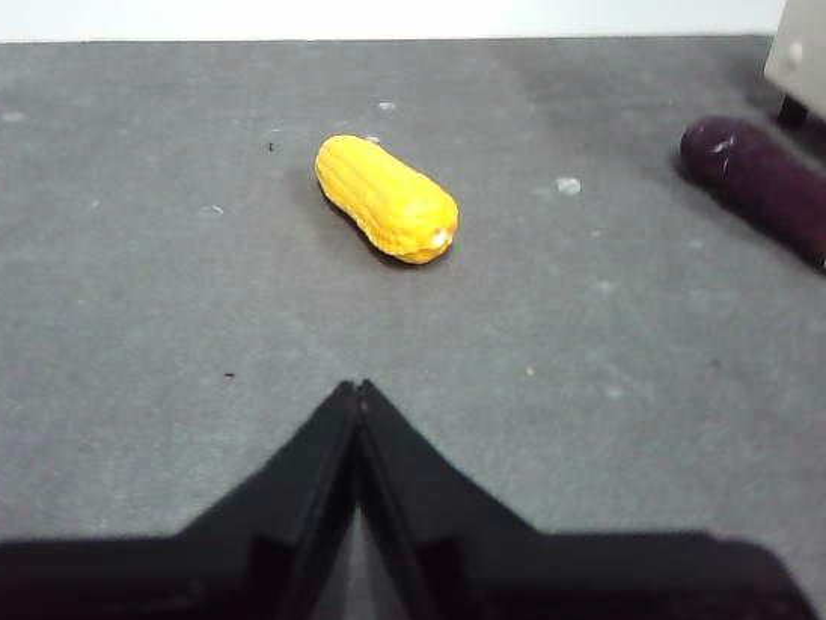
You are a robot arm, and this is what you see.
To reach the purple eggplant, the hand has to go right.
